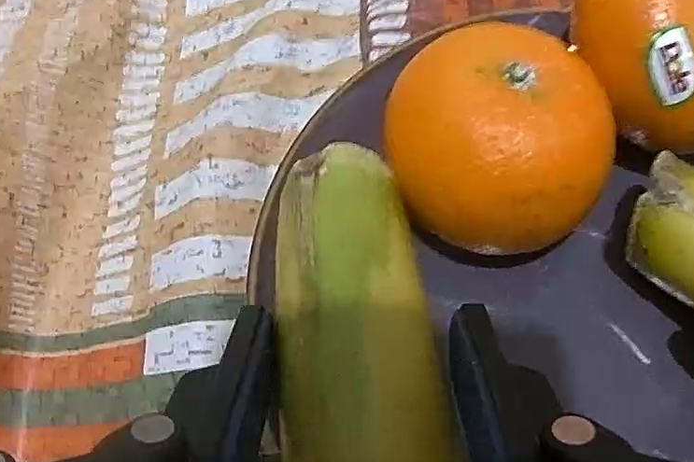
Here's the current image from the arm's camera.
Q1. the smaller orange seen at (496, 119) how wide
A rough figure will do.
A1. Around 6 cm across.

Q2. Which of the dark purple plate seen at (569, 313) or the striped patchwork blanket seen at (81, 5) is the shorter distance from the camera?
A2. I'd say the dark purple plate.

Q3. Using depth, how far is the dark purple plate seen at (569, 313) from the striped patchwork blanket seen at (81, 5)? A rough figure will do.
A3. ~21 cm

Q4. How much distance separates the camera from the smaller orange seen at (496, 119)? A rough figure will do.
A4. Its depth is about 13 cm.

